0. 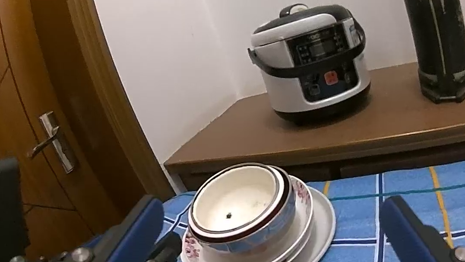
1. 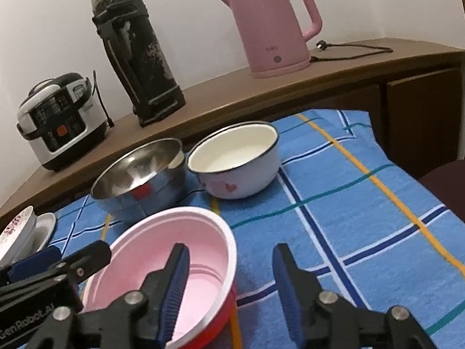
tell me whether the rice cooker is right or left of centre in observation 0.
right

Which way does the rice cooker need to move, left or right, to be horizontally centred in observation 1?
right

